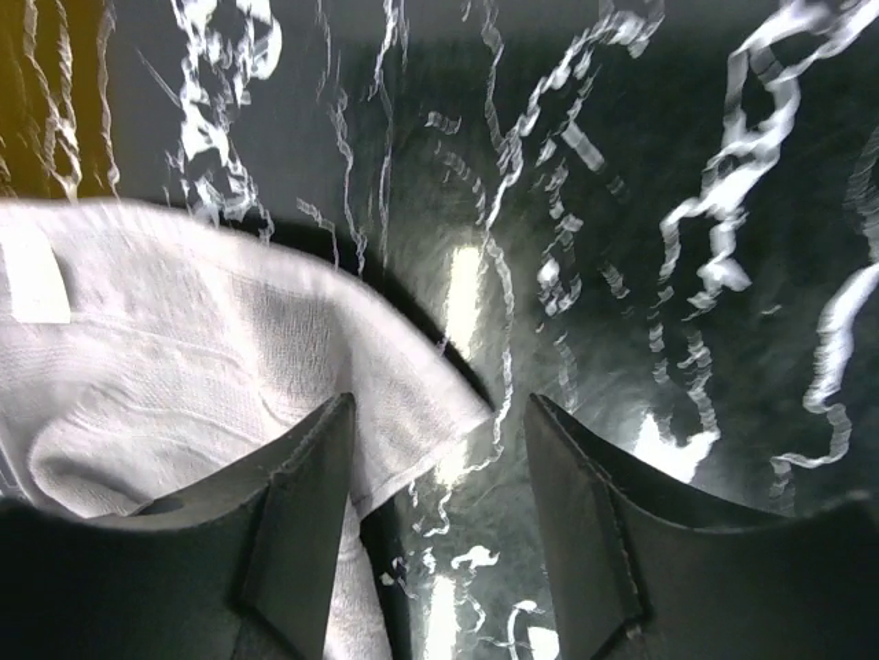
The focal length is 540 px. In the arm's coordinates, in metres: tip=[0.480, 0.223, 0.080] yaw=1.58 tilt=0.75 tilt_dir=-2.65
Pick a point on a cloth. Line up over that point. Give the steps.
Cloth: pixel (206, 337)
Where the gripper would land: (509, 350)
Offset right in the picture ≈ -0.159 m
Offset up in the picture ≈ -0.009 m (measured in the arm's xy plane; from this camera angle, the point appears above the landing spot)
Picture right, in the arm's axes = (cos(yaw), sin(yaw)) = (cos(1.58), sin(1.58)) = (-0.009, 1.000)
Picture up, in the arm's axes = (-sin(yaw), cos(yaw)) = (-1.000, -0.009)
Move = offset right · picture right + offset up · picture up = -0.159 · (-0.009, 1.000) + (-0.009) · (-1.000, -0.009) = (0.010, -0.159) m
New position = tip + move = (0.480, 0.223) + (0.010, -0.159) = (0.490, 0.064) m
Distance to move = √(0.010² + (-0.159)²) = 0.159 m
Lined up to begin with (within 0.02 m)? 0.159 ≥ 0.02, so no
